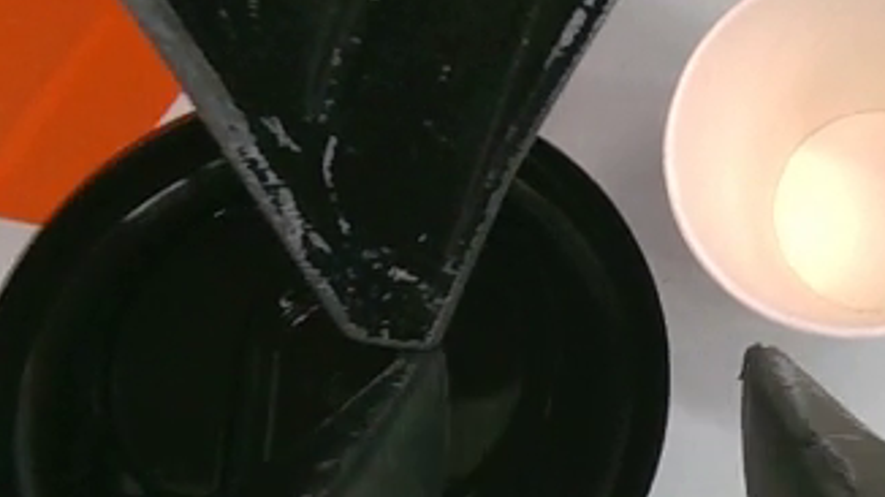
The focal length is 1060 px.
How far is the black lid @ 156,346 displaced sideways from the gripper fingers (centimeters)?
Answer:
left by 5.8 centimeters
